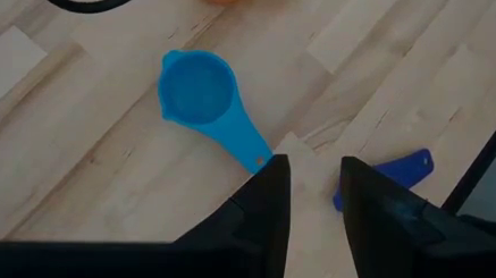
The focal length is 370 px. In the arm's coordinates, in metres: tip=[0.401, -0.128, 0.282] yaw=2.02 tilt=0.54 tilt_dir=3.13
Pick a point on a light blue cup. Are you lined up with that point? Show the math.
Light blue cup: pixel (199, 90)
Where the gripper would land: (228, 164)
Offset right in the image ≈ -0.032 m
Offset up in the image ≈ 0.073 m
Image right, in the arm's axes = (cos(yaw), sin(yaw)) = (cos(2.02), sin(2.02)) = (-0.434, 0.901)
Image up, in the arm's axes = (-sin(yaw), cos(yaw)) = (-0.901, -0.434)
Move = offset right * image right + offset up * image up = -0.032 * (-0.434, 0.901) + 0.073 * (-0.901, -0.434) = (-0.052, -0.061) m
Target = tip + move = (0.401, -0.128) + (-0.052, -0.061) = (0.349, -0.189) m
Length of the move = sqrt((-0.052)^2 + (-0.061)^2) = 0.080 m
Lined up (within 0.02 m)? 0.080 >= 0.02, so no
